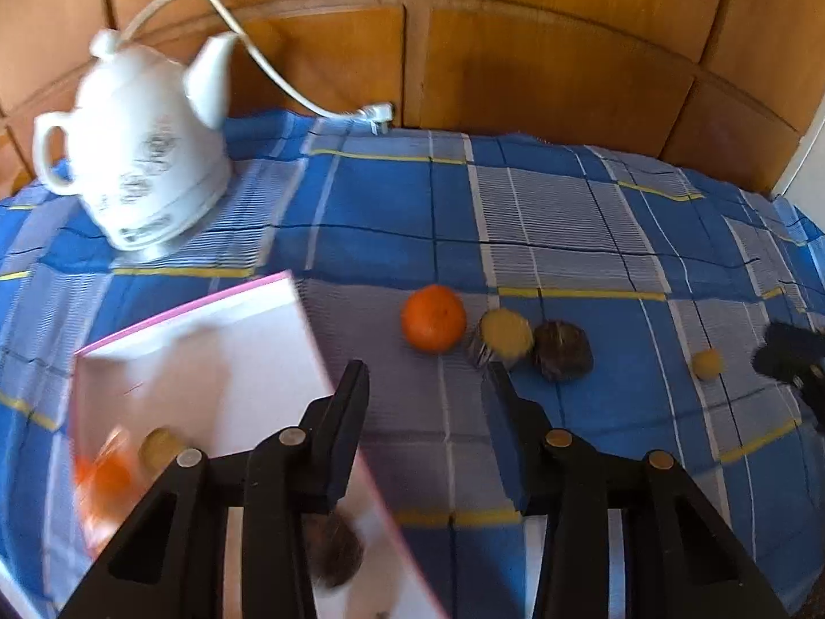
Hey, how wide's the orange at column 433, row 318? [mm] A rough figure will do. Answer: 38 millimetres
distance camera the orange at column 433, row 318
[mm] A rough figure will do. Answer: 198 millimetres
How far from the camera would you say the blue checked cloth is? [mm] A rough figure will do. Answer: 286 millimetres
